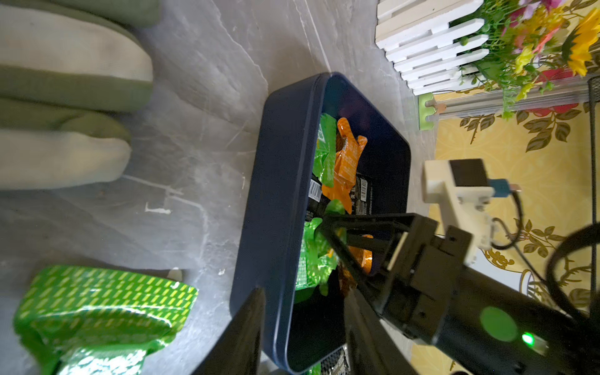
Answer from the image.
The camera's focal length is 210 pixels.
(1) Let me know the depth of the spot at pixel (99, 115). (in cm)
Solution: approx. 9.4 centimetres
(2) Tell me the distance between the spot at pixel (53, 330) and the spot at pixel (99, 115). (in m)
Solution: approx. 0.088 metres
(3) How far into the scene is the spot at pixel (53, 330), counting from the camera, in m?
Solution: approx. 0.088 metres
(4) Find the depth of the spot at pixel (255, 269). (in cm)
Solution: approx. 14.2 centimetres
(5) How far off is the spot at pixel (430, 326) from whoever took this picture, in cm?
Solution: approx. 10.9 centimetres
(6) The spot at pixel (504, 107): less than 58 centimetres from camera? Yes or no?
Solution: yes
